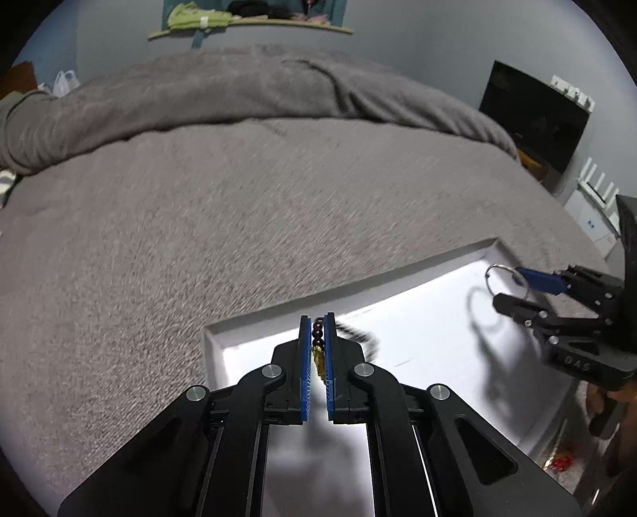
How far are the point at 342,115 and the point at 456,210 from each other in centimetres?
33.2

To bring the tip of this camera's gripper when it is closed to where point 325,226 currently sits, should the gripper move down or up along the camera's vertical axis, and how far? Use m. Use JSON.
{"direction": "up", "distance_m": 0.072}

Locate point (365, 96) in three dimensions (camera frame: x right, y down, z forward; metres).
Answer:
(0.105, -0.375, 0.455)

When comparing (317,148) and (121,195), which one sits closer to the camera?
(121,195)

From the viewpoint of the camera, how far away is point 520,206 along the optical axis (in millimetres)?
361

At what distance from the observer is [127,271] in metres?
0.18

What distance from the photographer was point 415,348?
0.17m

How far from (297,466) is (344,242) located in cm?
19.5

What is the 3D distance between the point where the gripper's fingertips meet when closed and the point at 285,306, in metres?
0.03

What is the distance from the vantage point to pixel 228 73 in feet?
1.28

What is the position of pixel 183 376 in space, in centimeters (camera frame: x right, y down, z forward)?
(-9.4, 7.8, 13.8)

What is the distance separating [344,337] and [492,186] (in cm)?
44.7

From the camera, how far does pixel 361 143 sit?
0.40m

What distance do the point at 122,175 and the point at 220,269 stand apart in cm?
27.0

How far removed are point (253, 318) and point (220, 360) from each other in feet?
0.13

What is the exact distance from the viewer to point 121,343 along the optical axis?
139 mm

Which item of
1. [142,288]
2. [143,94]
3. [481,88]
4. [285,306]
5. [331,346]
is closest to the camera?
[331,346]

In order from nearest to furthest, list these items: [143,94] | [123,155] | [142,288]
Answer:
[142,288] < [123,155] < [143,94]

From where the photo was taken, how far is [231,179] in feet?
0.94

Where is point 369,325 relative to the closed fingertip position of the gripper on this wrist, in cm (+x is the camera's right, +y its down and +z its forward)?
(3.9, 1.3, 5.0)

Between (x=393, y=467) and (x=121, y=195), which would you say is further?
(x=121, y=195)

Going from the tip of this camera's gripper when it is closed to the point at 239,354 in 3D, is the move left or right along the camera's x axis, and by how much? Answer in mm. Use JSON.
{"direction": "left", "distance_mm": 55}

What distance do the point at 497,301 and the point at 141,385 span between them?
0.915ft

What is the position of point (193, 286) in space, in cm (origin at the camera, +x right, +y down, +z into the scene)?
(-10.4, 2.0, 18.4)

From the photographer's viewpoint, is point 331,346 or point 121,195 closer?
point 331,346

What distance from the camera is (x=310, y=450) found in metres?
0.12

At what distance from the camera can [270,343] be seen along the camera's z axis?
6.47 inches
